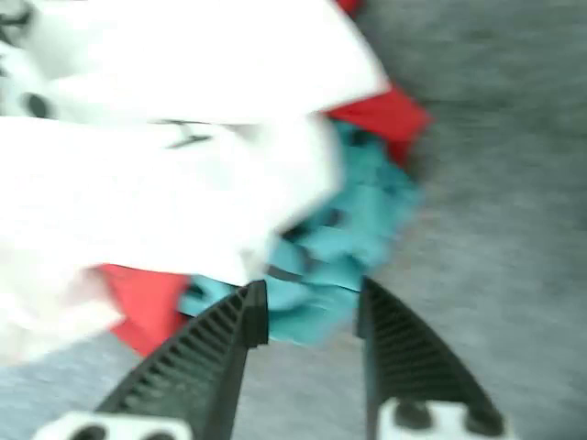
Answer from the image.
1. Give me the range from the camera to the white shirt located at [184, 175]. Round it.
Roughly 15 centimeters.
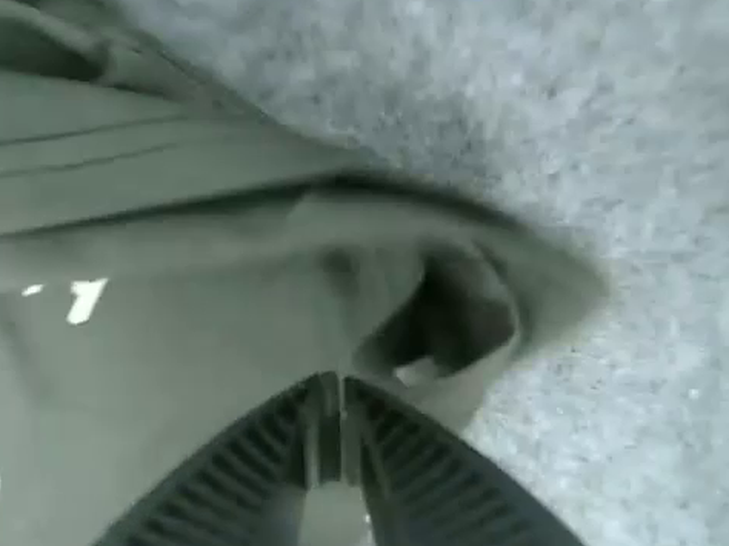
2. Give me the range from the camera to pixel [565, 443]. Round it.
Roughly 19 centimeters.
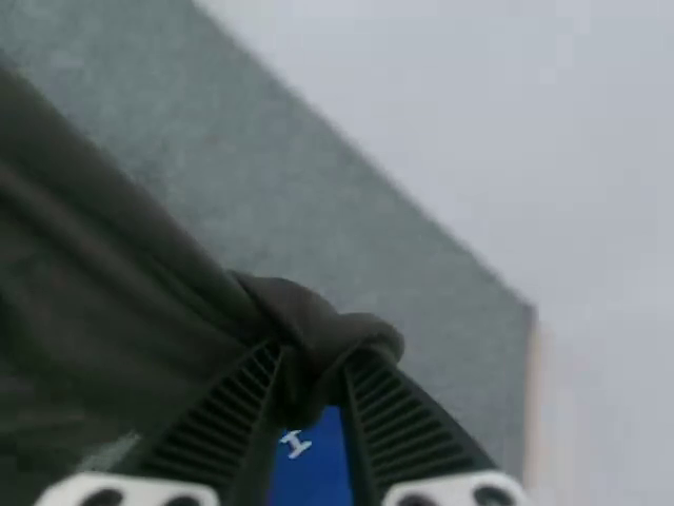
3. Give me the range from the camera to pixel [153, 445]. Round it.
Roughly 8 centimeters.
